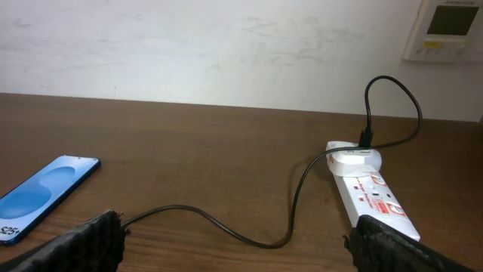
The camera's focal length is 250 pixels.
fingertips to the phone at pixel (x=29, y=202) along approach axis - 171 millimeters
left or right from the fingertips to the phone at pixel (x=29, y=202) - Left
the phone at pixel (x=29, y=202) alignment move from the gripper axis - 269 millimeters left; 135 millimeters down
